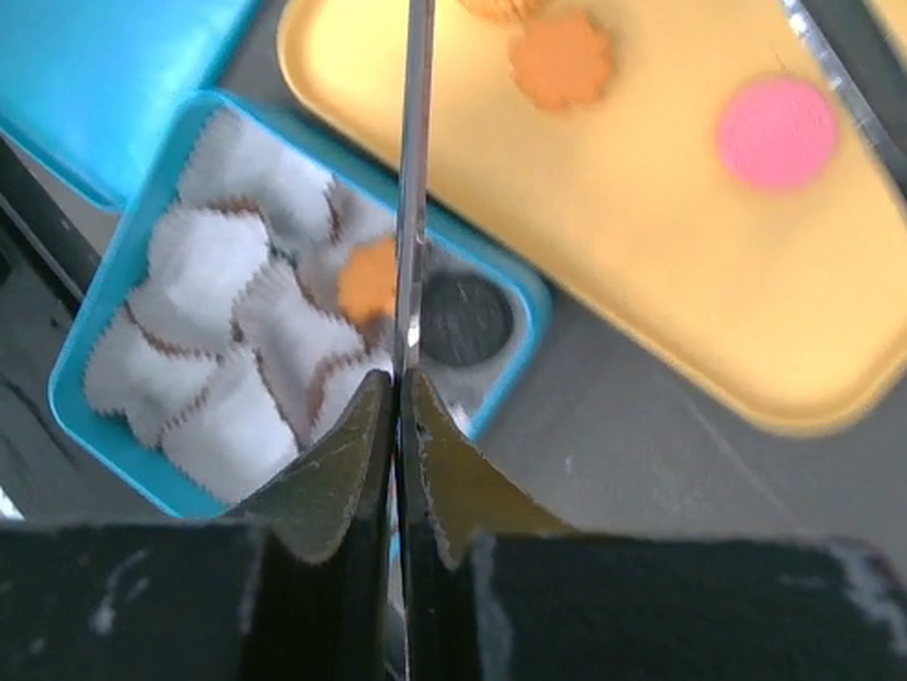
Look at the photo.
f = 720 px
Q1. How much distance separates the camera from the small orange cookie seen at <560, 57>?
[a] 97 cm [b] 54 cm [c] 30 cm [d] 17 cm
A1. c

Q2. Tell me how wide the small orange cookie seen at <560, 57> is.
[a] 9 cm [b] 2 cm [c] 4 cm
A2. c

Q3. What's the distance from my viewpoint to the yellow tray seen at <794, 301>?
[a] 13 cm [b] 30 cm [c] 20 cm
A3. b

